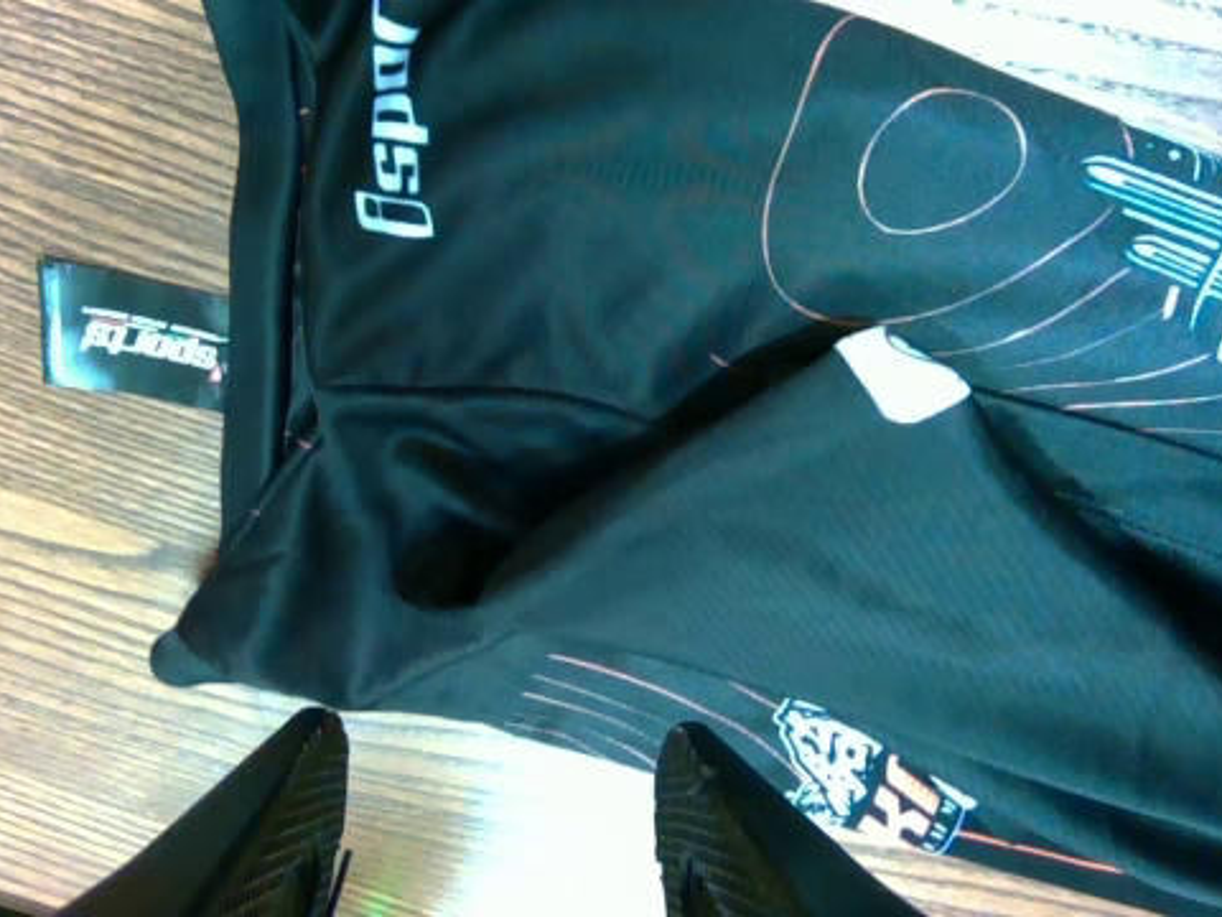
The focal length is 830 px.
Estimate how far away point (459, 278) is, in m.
0.17
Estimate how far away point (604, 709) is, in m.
0.22
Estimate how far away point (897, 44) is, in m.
0.14
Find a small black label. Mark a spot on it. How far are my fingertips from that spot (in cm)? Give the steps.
Where the fingertips would meet: at (499, 753), depth ≈ 9.5 cm
Small black label: at (133, 329), depth ≈ 18.9 cm
Ahead = object depth - fingertip depth = 18.9 - 9.5 = 9.4 cm
Right of the fingertips ≈ -8.5 cm
Down from the fingertips ≈ -6.4 cm
Distance = √(ahead² + right² + down²) = √(9.4² + (-8.5)² + (-6.4)²) = 14.2 cm
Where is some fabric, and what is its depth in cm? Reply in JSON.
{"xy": [614, 518], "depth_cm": 17.6}
